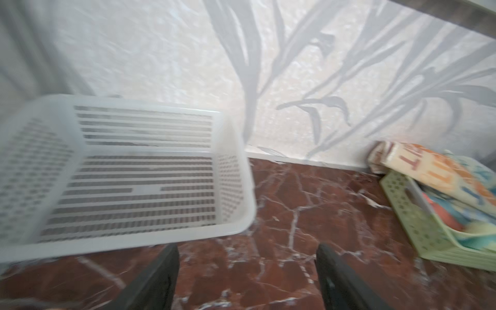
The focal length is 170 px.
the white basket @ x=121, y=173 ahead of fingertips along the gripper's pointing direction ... 9.2 inches.
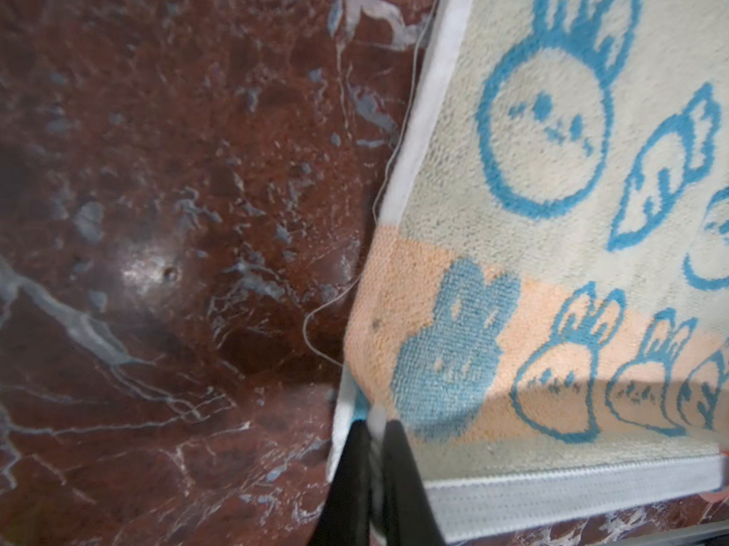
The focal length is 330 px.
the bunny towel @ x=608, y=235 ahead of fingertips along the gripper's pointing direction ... 1.8 inches.
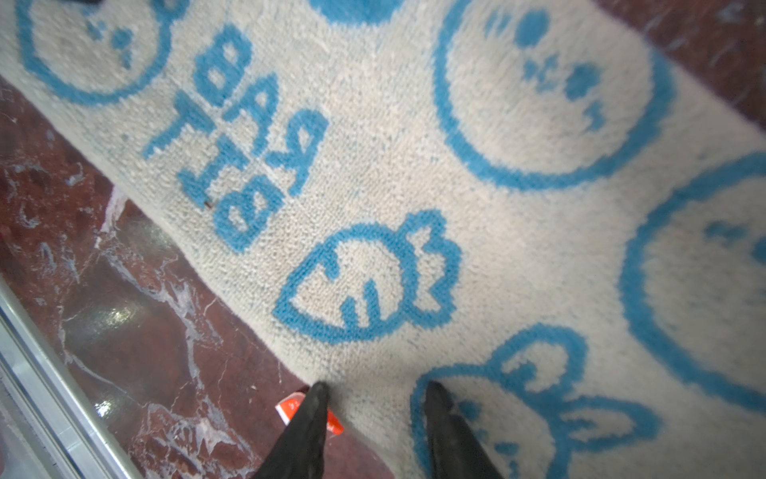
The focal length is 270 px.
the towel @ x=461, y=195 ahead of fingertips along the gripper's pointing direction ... 0.6 inches.
